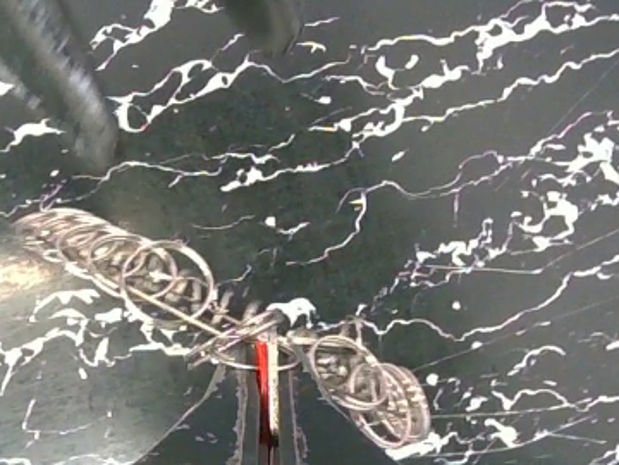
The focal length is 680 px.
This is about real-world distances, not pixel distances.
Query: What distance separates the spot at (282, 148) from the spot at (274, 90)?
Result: It comes to 1.6 in.
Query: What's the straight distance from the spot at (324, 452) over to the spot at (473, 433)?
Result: The distance is about 13.4 in.
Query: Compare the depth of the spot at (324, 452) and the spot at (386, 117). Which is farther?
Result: It would be the spot at (386, 117).
